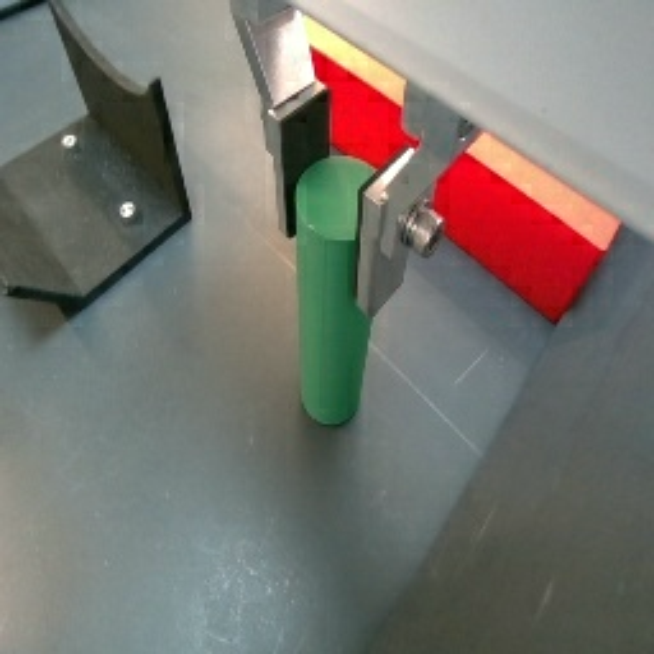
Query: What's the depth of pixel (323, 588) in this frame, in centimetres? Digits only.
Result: 17.4
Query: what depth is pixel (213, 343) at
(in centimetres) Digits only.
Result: 22.6
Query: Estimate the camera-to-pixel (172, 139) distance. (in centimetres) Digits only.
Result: 22.9
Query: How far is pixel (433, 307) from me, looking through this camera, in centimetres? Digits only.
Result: 24.1
